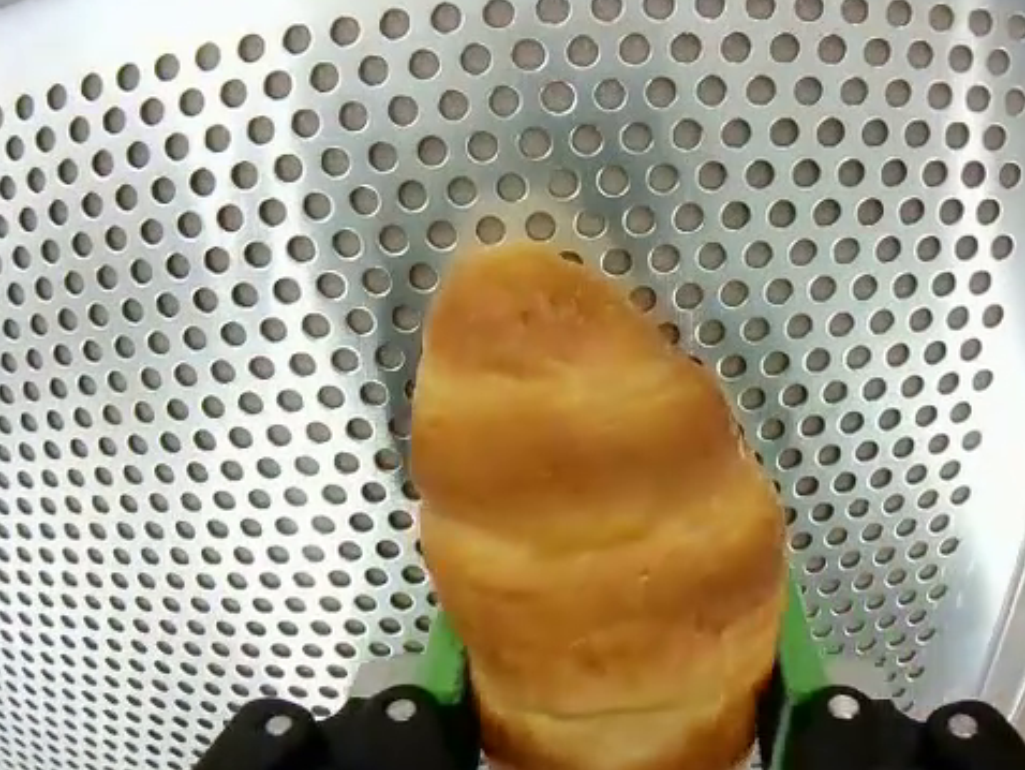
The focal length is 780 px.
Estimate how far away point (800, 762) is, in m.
0.087
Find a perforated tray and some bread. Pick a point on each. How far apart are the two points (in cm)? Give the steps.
Perforated tray: pixel (843, 104), depth ~ 12.0 cm
Bread: pixel (605, 526), depth ~ 9.9 cm
Gap across the image ~ 7.6 cm
Depth gap = 12.0 - 9.9 = 2.1 cm
Total distance = sqrt(gap across the image**2 + depth gap**2) = sqrt(7.6**2 + 2.1**2) = 7.9 cm
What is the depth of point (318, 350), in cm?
13.1
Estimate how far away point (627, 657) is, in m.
0.099
